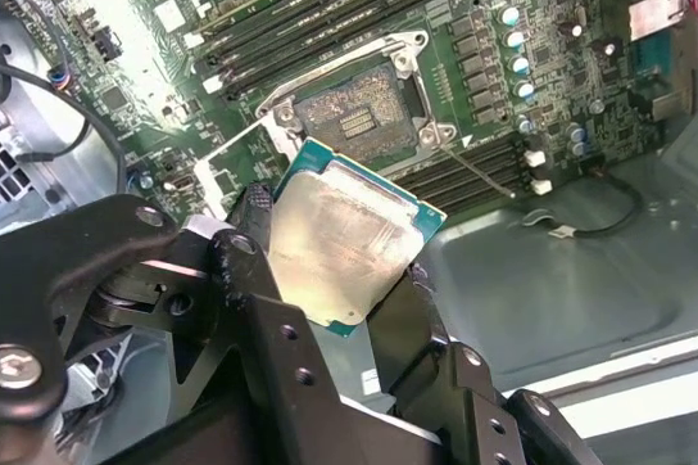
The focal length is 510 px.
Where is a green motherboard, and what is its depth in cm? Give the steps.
Pixel: (184, 59)
Edges: (77, 97), (683, 97)
Apparent size = 683 - 77 = 606 px
Actual size ~ 32.8 cm
Depth = focal length * actual size / apparent size = 510 * 32.8 / 606 = 27.6 cm
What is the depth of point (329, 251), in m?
0.143
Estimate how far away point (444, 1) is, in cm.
25.9
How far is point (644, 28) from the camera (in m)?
0.240
